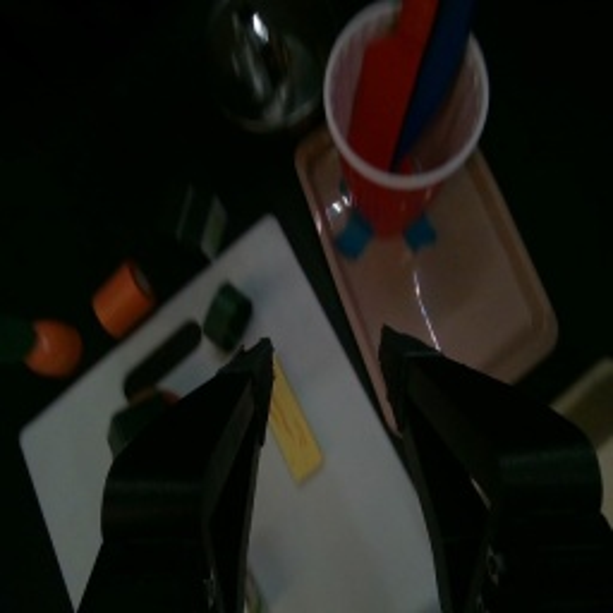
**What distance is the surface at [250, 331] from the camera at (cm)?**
33.2 cm

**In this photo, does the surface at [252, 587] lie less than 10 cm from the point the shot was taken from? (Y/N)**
N

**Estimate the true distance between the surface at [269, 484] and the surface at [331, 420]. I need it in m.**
0.064 m

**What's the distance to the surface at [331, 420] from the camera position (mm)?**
310 mm

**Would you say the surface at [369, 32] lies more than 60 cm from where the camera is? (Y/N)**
N

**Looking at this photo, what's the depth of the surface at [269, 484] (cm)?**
30.7 cm

